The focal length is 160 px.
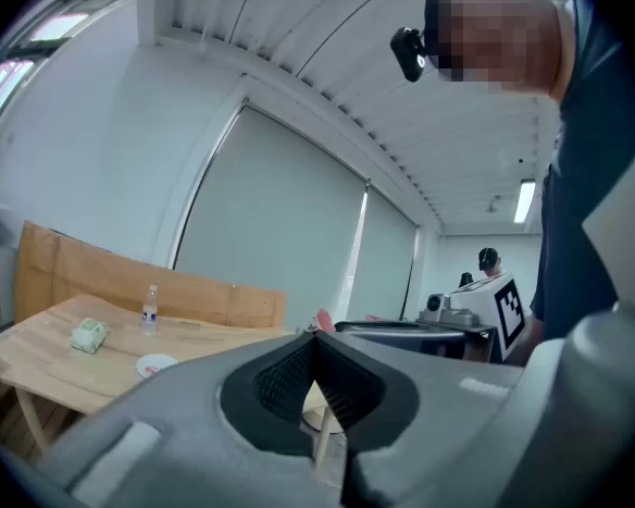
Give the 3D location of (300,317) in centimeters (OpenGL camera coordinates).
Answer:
(-17.6, -65.8, -163.8)

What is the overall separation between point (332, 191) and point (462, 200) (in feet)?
9.222

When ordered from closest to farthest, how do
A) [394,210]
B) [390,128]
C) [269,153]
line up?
[269,153] < [390,128] < [394,210]

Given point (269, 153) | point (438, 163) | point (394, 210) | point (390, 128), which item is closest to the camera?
point (269, 153)

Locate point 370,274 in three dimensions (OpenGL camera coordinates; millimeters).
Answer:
(757, -299, -2280)

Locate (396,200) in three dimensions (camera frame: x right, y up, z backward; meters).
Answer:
(1.385, 0.939, -2.638)

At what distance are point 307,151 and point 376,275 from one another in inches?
75.86

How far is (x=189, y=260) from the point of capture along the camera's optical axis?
3.419 feet

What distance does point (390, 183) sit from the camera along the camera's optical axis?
2340mm

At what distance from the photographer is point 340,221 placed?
193.9 centimetres

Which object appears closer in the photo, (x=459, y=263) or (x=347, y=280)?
(x=347, y=280)

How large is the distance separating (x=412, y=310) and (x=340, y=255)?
2240 mm

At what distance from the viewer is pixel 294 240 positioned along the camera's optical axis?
1573 millimetres

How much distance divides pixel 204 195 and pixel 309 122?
4.336ft

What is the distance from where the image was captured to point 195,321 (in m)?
0.838

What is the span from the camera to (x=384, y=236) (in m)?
2.498

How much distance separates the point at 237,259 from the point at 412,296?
326.6 cm

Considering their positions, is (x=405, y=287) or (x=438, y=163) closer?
(x=438, y=163)

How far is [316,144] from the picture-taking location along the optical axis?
5.588 ft

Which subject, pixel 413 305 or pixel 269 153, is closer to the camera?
pixel 269 153

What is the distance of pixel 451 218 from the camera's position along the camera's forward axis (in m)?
3.264

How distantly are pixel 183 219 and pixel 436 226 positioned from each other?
15.242 ft

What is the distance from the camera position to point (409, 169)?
7.486ft
